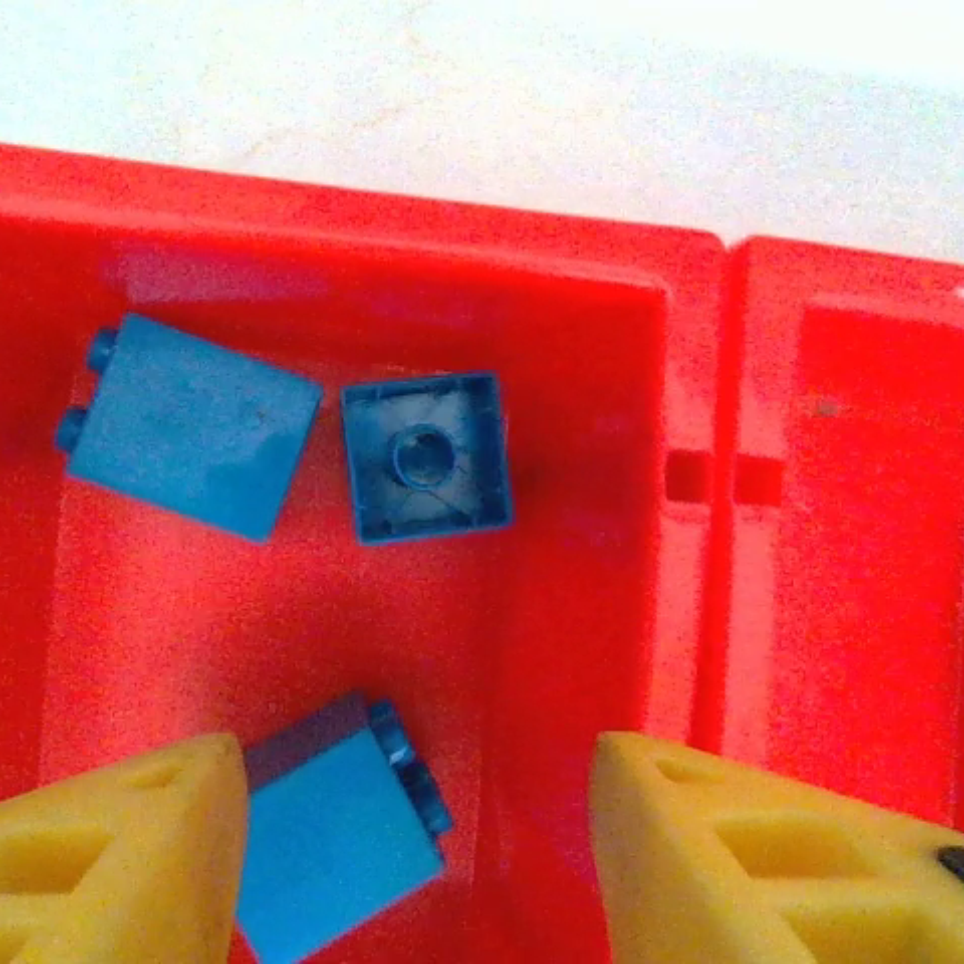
Keeping the blue brick near (x=195, y=430) where it is, which way must the blue four-stud lego near (x=348, y=814) be moved to reach it, right or left? Left
Is the width of the blue brick near (x=195, y=430) greater than 2.3in? Write 1 for yes and 0 for no. 0
Picture-wise, does getting the blue brick near (x=195, y=430) to the blue four-stud lego near (x=348, y=814) require moving it down or up? Down
